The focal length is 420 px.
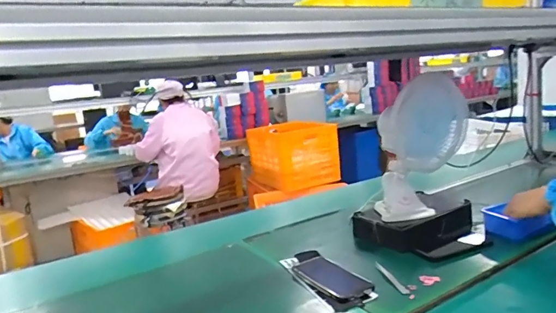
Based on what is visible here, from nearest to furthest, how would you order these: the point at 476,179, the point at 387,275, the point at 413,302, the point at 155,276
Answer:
1. the point at 413,302
2. the point at 387,275
3. the point at 155,276
4. the point at 476,179

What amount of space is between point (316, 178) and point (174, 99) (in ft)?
3.581

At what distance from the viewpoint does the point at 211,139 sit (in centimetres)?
281.1

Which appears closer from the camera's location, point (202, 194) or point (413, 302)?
point (413, 302)

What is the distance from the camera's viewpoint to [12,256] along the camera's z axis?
2.293 m

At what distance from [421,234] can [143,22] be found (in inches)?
28.43

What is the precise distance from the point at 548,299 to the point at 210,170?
91.08 inches

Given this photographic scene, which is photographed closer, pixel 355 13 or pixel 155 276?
pixel 355 13

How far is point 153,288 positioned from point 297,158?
2042 mm

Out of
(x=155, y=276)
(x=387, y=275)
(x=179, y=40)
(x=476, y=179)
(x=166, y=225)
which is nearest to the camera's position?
(x=179, y=40)

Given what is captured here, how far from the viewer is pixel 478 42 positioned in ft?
2.540

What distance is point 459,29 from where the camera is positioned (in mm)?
731

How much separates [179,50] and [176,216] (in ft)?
6.474

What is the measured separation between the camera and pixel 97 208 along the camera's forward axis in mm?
2730

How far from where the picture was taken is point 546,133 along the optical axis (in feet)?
6.870

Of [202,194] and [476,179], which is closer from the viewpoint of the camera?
[476,179]

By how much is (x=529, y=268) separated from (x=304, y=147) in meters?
2.129

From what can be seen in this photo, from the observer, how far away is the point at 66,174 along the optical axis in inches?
101.39

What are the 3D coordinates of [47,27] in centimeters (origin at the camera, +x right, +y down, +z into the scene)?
(-23.5, -13.2, 43.1)

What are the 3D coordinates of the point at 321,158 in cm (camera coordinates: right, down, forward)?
(29.7, 1.3, 289.3)

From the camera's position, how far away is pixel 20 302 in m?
1.171

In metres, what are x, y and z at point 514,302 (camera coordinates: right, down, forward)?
(0.393, 0.242, 0.701)

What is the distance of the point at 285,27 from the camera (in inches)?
22.25
